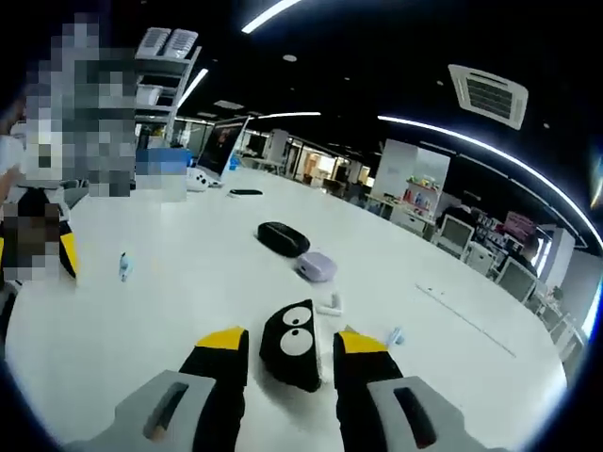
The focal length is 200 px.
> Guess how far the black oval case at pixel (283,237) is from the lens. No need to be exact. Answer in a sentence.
It's about 30cm away.
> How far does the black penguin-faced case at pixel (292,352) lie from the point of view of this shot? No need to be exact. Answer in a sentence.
The camera is 11cm from the black penguin-faced case at pixel (292,352).
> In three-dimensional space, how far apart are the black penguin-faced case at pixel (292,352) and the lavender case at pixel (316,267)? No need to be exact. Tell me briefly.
About 15cm.
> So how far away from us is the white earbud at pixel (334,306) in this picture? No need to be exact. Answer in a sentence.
The depth is 20cm.
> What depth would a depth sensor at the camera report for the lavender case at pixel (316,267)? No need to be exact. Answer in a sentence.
I'd say 25cm.
